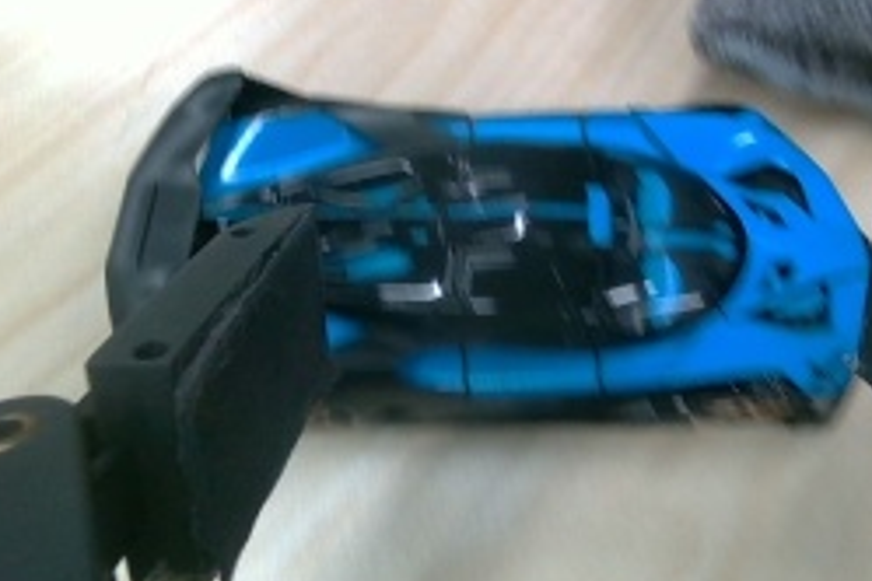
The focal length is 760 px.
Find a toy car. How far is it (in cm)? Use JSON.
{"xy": [597, 264], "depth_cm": 14.8}
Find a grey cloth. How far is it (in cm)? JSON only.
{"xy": [856, 8], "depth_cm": 18.2}
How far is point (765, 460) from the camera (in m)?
0.16
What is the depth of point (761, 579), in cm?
14.8
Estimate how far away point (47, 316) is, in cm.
16.8
